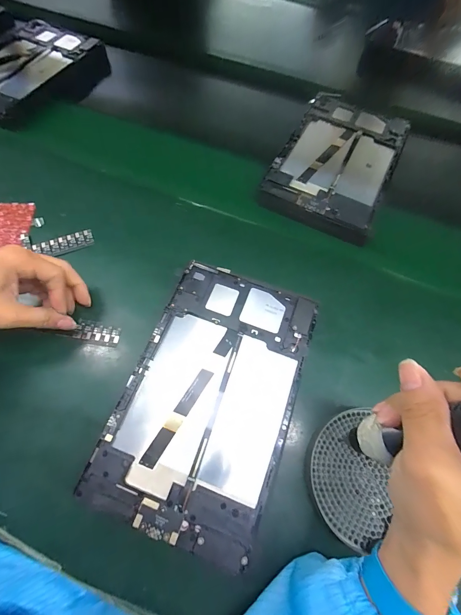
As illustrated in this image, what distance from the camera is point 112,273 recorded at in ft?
1.172

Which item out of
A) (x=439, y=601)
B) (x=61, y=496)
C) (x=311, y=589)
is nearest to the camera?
(x=439, y=601)

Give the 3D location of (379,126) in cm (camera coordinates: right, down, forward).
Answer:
(22.6, -27.5, 45.0)

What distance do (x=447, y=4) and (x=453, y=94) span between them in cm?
15.6

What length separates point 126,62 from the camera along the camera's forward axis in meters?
0.566

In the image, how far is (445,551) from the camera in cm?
15.8

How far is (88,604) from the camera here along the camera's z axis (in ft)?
0.942

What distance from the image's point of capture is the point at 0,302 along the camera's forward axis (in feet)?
0.817

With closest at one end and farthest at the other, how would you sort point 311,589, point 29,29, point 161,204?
point 311,589 < point 161,204 < point 29,29

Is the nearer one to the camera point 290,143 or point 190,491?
point 190,491

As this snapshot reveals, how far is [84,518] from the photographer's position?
0.268 meters

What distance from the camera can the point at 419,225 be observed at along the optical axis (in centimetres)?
38.9

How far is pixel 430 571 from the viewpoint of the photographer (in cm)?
16.2

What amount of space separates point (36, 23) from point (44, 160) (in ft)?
0.953

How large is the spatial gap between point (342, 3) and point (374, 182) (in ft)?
2.239

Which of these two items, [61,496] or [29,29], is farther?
[29,29]

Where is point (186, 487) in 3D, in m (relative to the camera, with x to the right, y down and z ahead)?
(-0.036, 0.147, 0.243)

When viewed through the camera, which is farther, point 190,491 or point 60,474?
point 60,474

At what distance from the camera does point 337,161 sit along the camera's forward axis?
0.415 metres

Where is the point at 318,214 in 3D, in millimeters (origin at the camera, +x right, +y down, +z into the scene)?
(111, -117, 375)

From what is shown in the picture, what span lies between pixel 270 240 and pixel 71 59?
0.466 meters

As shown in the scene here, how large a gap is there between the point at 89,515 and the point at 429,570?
265 millimetres

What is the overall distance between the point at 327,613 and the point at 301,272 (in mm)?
302
